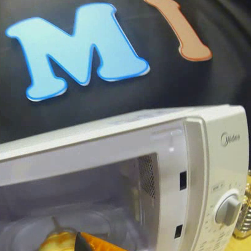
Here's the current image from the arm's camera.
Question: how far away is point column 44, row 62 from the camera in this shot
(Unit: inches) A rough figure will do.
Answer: 19 inches

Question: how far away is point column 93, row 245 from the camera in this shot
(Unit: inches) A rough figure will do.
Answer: 4 inches

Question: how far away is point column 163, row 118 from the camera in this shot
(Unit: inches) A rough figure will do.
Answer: 8 inches

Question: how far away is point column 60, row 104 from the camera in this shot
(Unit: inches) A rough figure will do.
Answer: 19 inches

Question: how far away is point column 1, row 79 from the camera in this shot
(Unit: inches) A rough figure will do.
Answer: 18 inches

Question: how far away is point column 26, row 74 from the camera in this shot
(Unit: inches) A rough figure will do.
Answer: 19 inches

